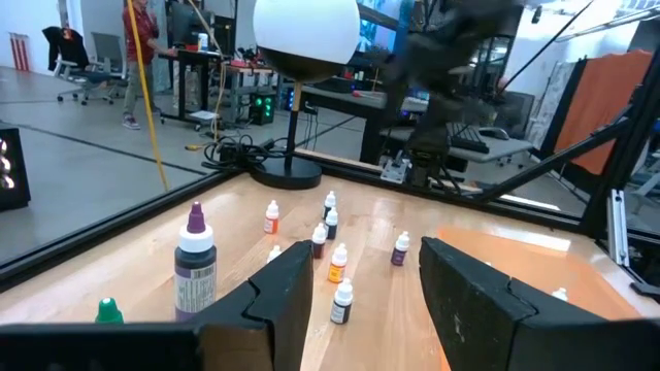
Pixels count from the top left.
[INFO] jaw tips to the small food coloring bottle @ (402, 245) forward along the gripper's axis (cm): 30.4
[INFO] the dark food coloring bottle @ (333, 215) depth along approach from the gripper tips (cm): 35.6
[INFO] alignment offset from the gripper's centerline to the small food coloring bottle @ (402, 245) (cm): 8.3 right; 17.2 down
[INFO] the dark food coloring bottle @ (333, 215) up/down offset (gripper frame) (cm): 15.1 down
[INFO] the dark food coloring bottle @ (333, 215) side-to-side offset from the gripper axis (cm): 1.1 left
